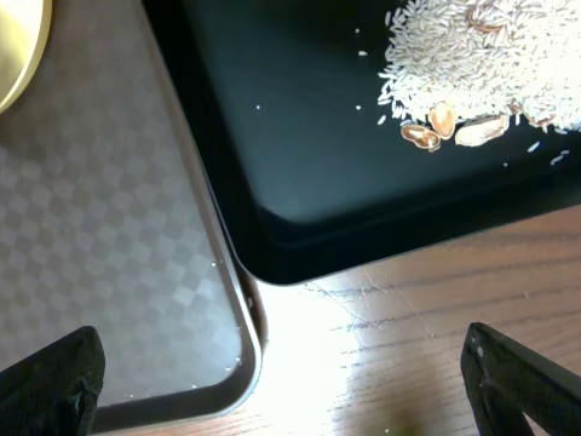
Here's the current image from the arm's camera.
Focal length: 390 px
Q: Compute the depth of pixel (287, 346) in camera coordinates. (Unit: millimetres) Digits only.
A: 259
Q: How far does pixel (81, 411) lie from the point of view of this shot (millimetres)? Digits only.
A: 93
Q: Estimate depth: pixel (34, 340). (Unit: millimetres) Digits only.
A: 273
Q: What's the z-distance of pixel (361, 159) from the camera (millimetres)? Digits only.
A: 226
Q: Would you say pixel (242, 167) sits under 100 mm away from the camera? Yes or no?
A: no
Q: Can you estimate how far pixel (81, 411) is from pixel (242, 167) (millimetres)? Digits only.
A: 160
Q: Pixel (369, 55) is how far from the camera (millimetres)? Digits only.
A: 212
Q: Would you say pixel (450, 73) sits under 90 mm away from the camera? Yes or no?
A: no
